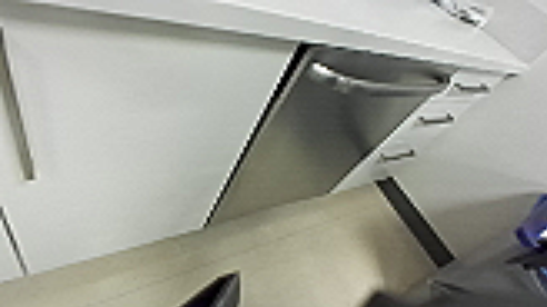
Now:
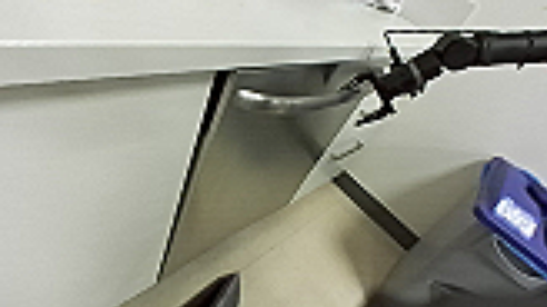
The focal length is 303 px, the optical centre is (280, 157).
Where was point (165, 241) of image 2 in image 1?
[220, 189]
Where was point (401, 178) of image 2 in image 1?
[448, 195]
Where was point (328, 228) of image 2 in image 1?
[362, 226]
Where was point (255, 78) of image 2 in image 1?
[329, 55]
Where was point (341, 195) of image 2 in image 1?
[382, 198]
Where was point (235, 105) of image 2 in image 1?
[307, 75]
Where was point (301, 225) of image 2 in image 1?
[337, 216]
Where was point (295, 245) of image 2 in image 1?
[327, 232]
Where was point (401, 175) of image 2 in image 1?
[449, 191]
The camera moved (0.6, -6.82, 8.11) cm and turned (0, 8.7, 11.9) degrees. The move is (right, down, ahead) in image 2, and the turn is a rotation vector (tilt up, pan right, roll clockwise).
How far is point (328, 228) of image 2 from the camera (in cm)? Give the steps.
Same point in image 1: (362, 226)
Lens distortion: small
Corrected for the turn = (362, 226) rotated by (0, -8.7, -11.9) degrees = (326, 211)
Disparity in y = 211 − 228 = -17 px
Pixels from centre = 211 − 157 = 54 px
Depth = (focal length × move down − pixels from centre × move ahead) ÷ disparity = (303 × (-6.82) − 54 × 8.11) ÷ (-17) = (-2066.46 − 437.94) ÷ (-17) = -2504.4 ÷ (-17) = 147.3 cm
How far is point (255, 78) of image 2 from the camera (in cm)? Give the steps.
Same point in image 1: (329, 55)
Lens distortion: small
Corrected for the turn = (329, 55) rotated by (0, -8.7, -11.9) degrees = (261, 53)
Disparity in y = 53 − 78 = -25 px
Pixels from centre = 53 − 157 = -104 px
Depth = (focal length × move down − pixels from centre × move ahead) ÷ disparity = (303 × (-6.82) − (-104) × 8.11) ÷ (-25) = (-2066.46 − (-843.44)) ÷ (-25) = -1223.02 ÷ (-25) = 48.9 cm
